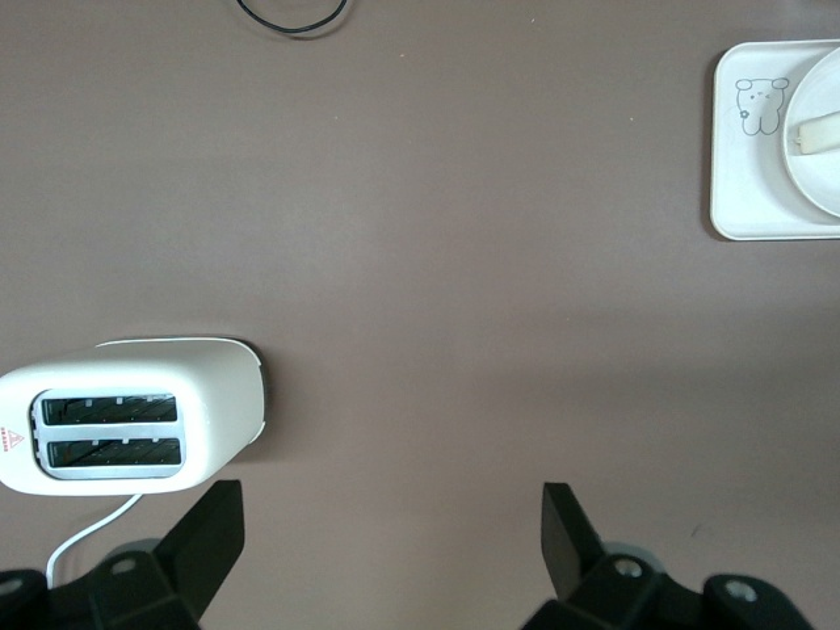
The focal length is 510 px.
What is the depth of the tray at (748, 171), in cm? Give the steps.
Physical span ≈ 22.2 cm
Edges: (775, 42), (775, 239)
Apparent span = 239 − 42 = 197 px
Distance = focal length × physical span / apparent span = 510 × 22.2 / 197 = 57.5 cm
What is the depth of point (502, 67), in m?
0.587
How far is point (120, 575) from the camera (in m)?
0.102
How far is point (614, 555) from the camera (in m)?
0.113
